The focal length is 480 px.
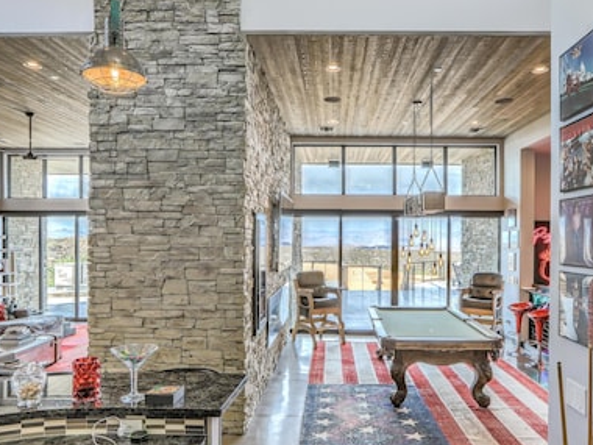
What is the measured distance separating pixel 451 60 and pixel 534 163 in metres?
4.24

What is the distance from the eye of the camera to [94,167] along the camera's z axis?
4566 mm

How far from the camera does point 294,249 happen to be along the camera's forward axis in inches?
368

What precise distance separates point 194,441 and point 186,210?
2.46 meters

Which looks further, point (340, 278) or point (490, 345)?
point (340, 278)

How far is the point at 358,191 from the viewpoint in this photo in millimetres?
9468

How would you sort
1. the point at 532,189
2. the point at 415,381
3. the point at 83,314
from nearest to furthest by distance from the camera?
the point at 415,381
the point at 532,189
the point at 83,314

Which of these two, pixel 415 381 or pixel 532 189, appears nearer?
pixel 415 381

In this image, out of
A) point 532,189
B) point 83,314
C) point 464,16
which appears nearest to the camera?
point 464,16

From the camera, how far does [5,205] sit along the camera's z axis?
1127 cm

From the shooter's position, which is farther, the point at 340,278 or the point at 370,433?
the point at 340,278

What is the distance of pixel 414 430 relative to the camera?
4.65 m

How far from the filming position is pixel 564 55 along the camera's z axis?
2.44 meters

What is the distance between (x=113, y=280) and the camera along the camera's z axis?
4.56m

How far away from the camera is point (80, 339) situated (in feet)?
30.2

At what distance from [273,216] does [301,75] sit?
2069 mm

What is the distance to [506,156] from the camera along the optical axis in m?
8.93

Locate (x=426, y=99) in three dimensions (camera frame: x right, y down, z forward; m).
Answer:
(1.84, -1.73, 6.46)

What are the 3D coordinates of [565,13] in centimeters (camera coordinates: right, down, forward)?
(147, -114, 243)

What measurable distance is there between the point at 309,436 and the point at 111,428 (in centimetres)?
255

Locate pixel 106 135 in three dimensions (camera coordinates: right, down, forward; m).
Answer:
(-1.76, -0.83, 4.55)

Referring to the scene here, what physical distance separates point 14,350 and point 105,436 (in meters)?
4.23

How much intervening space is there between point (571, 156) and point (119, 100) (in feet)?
12.6
